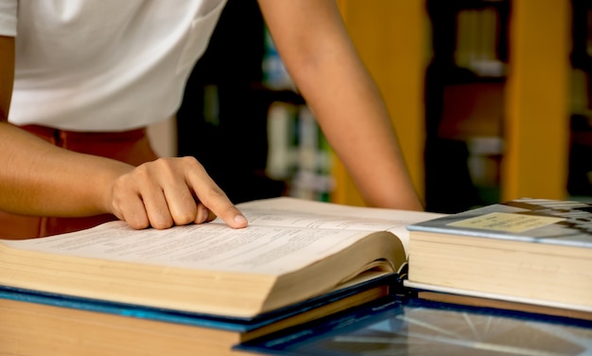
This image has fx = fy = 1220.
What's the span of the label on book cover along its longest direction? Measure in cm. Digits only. 11.0
